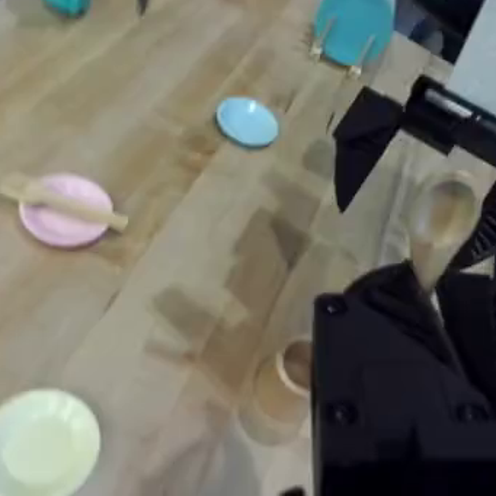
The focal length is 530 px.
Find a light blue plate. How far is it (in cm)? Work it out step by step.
Location: (246, 121)
Edge pixels: (218, 105), (275, 137)
Size in pixels = √((275 - 218)² + (137 - 105)²) = 65 px
Physical size ≈ 8.0 cm
Depth = focal length · physical size / size in pixels = 530 · 8.0 / 65 = 65.2 cm
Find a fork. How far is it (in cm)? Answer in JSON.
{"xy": [61, 204], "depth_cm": 48.8}
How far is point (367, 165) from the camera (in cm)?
45.5
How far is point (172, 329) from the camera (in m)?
0.47
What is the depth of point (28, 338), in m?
0.42
